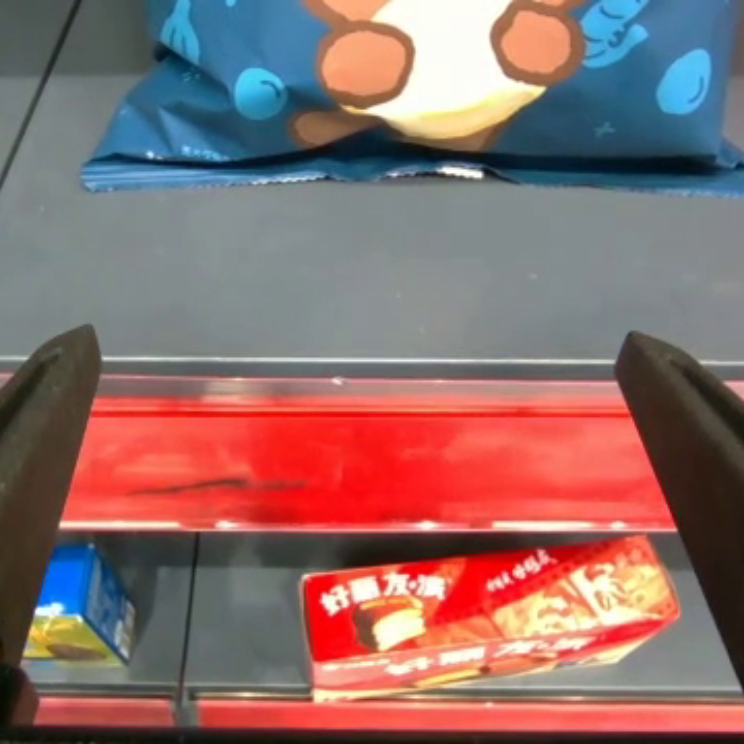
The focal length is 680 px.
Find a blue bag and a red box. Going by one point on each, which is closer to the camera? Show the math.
Blue bag: at (432, 83), depth ≈ 17.8 cm
Red box: at (486, 608), depth ≈ 43.3 cm
Compare the depths: 17.8 < 43.3
Answer: blue bag
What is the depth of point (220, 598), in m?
0.54
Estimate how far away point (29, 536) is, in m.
0.09
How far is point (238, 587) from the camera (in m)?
0.54
